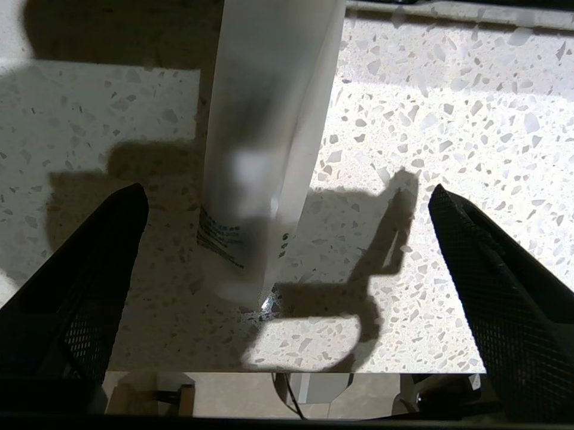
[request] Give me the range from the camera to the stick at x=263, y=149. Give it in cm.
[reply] 9.1
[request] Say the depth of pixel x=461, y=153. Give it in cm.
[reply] 14.6
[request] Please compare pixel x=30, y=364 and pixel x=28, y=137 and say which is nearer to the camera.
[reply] pixel x=30, y=364
